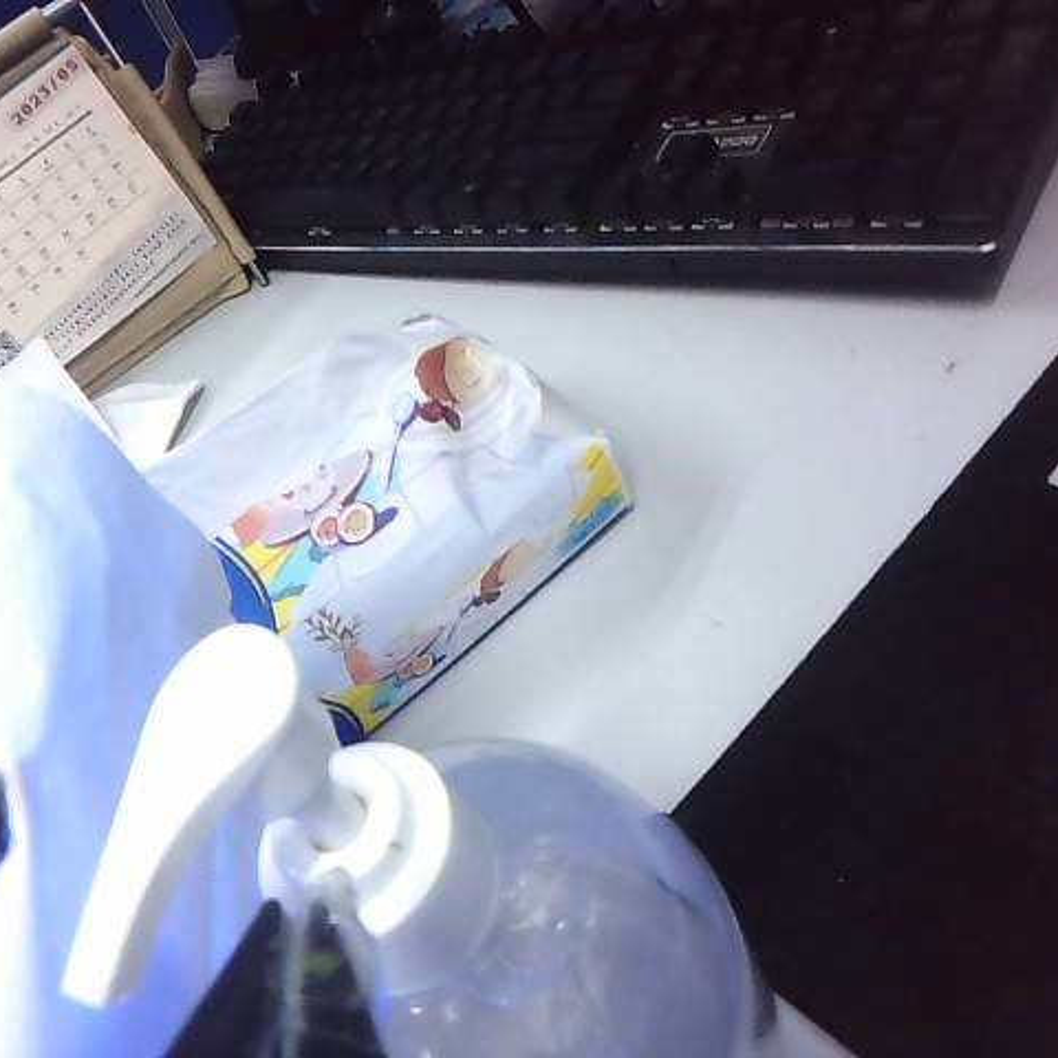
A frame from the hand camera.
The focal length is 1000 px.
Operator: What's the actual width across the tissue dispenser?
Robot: 10.4 cm.
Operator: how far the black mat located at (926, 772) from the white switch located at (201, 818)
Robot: 19.6 cm.
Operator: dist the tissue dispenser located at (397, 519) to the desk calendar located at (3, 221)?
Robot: 31.4 cm.
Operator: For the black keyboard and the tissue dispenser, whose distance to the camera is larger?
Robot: The black keyboard.
